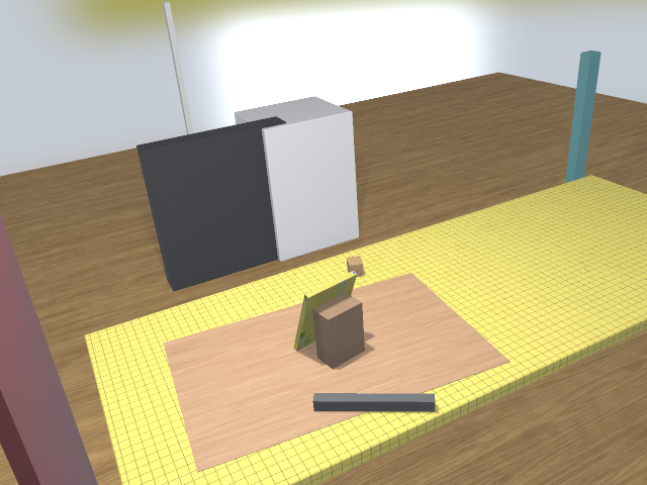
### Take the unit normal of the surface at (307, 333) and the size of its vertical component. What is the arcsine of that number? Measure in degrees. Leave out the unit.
21

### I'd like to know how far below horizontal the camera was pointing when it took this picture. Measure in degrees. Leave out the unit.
27

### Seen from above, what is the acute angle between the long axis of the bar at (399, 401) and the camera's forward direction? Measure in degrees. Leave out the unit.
83

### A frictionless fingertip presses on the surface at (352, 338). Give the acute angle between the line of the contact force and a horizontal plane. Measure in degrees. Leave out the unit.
0

